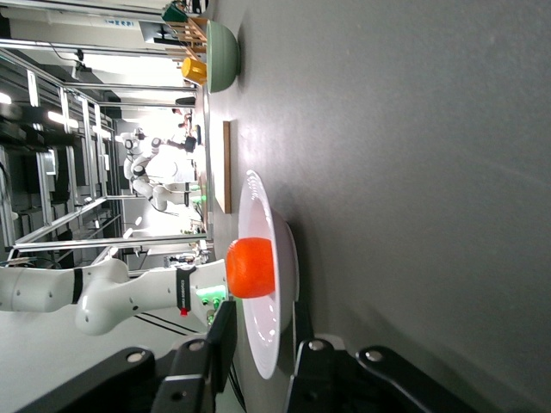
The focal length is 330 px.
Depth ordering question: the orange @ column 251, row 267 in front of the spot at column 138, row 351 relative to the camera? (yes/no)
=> No.
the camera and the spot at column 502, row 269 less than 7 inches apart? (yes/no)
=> Yes.
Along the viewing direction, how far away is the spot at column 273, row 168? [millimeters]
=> 408 millimeters.
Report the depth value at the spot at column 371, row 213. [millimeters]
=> 193 millimeters.
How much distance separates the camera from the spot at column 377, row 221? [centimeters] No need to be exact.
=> 19 centimeters.
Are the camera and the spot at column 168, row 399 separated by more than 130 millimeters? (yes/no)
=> No.
